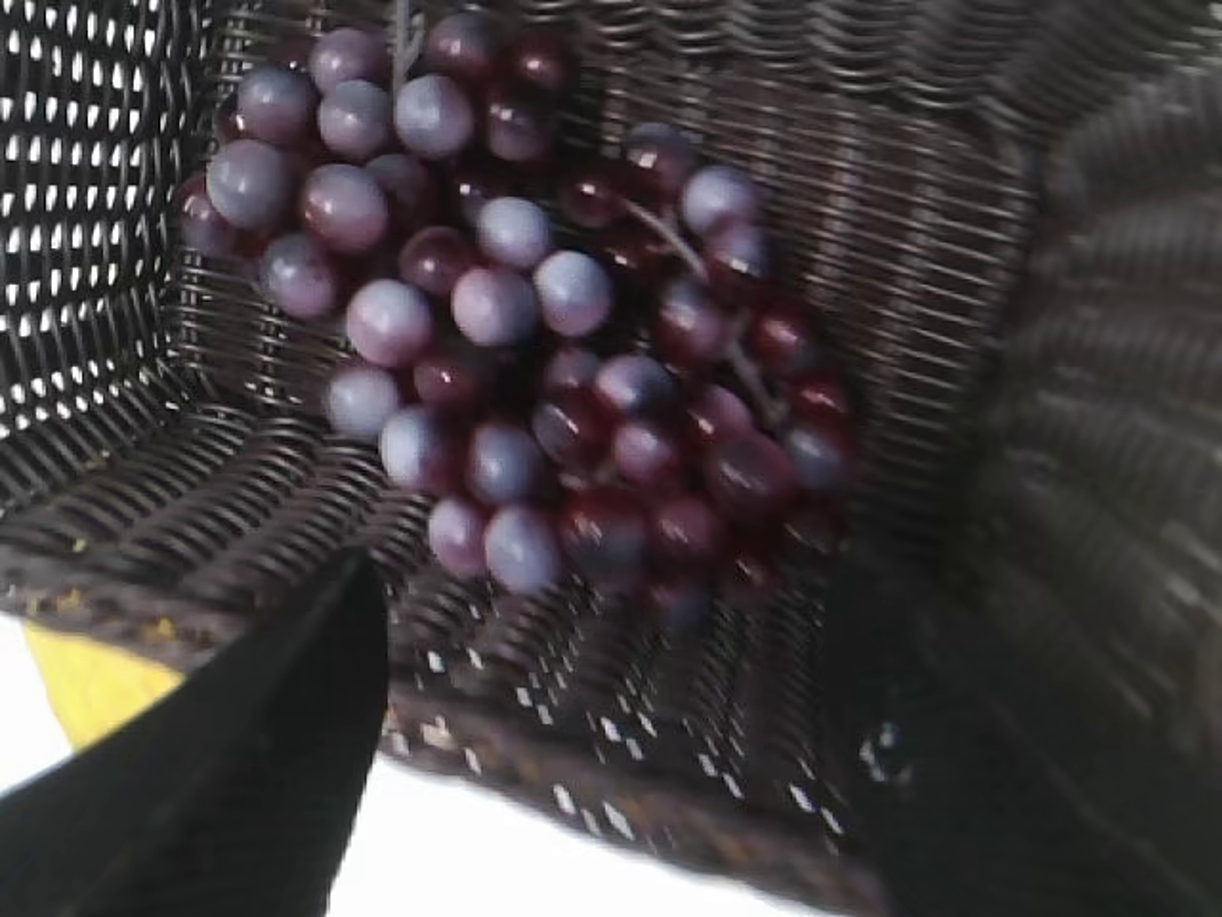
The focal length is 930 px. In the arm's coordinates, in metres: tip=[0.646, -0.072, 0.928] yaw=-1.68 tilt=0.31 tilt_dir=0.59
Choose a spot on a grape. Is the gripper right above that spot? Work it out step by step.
Grape: at (569, 428)
Where the gripper would land: (690, 443)
Error right in the picture ≈ -0.031 m
Error up in the picture ≈ 0.004 m
Picture right, in the arm's axes = (cos(yaw), sin(yaw)) = (cos(-1.68), sin(-1.68)) = (-0.109, -0.994)
Picture up, in the arm's axes = (-sin(yaw), cos(yaw)) = (0.994, -0.109)
Move = error right × picture right + error up × picture up = -0.031 × (-0.109, -0.994) + 0.004 × (0.994, -0.109) = (0.007, 0.030) m
Target = tip + move = (0.646, -0.072) + (0.007, 0.030) = (0.653, -0.042) m
Distance to move = √(0.007² + 0.030²) = 0.031 m
Lined up (within 0.02 m)? 0.031 ≥ 0.02, so no
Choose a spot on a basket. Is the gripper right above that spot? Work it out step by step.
Basket: at (631, 784)
Where the gripper would land: (690, 443)
Error right in the picture ≈ -0.004 m
Error up in the picture ≈ -0.049 m
Picture right, in the arm's axes = (cos(yaw), sin(yaw)) = (cos(-1.68), sin(-1.68)) = (-0.109, -0.994)
Picture up, in the arm's axes = (-sin(yaw), cos(yaw)) = (0.994, -0.109)
Move = error right × picture right + error up × picture up = -0.004 × (-0.109, -0.994) + (-0.049) × (0.994, -0.109) = (-0.048, 0.009) m
Target = tip + move = (0.646, -0.072) + (-0.048, 0.009) = (0.598, -0.063) m
Distance to move = √((-0.048)² + 0.009²) = 0.049 m
Lined up (within 0.02 m)? 0.049 ≥ 0.02, so no
